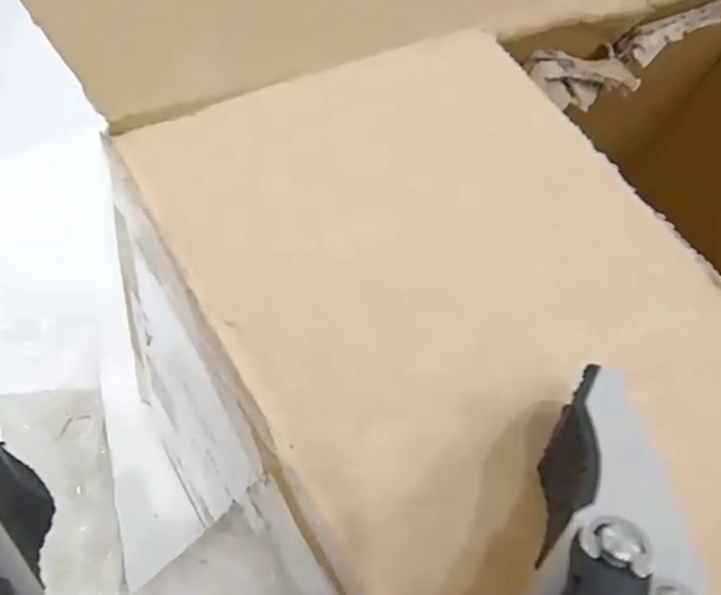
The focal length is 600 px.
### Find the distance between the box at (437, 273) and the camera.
Its depth is about 121 millimetres.

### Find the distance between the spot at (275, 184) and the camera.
Its depth is about 124 millimetres.

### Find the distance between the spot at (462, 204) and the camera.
Its depth is about 132 millimetres.

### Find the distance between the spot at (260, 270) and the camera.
Its depth is about 112 millimetres.

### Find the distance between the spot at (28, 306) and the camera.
Its depth is about 288 millimetres.

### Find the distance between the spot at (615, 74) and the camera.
Its depth is about 249 millimetres.

